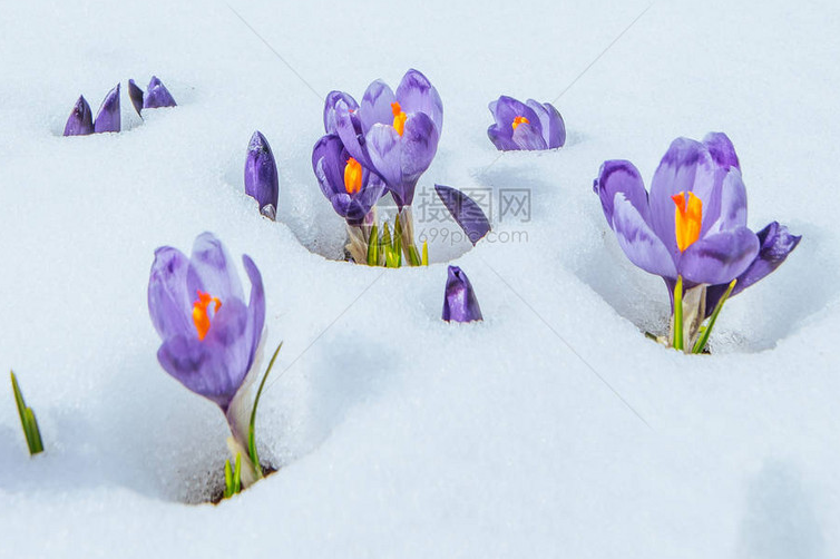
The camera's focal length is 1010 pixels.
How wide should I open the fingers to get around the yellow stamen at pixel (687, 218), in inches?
About 0.3 inches, judging by the image.
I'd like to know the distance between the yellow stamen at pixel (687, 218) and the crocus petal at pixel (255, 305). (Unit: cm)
That's roughly 12.9 centimetres.
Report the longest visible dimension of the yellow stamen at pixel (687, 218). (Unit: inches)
close to 0.7 inches
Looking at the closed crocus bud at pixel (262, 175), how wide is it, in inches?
Somewhere near 0.5 inches.
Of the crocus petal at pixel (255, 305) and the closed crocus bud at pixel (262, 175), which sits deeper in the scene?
That would be the closed crocus bud.
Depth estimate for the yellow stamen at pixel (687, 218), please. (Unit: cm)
I'd estimate 30.0 centimetres.
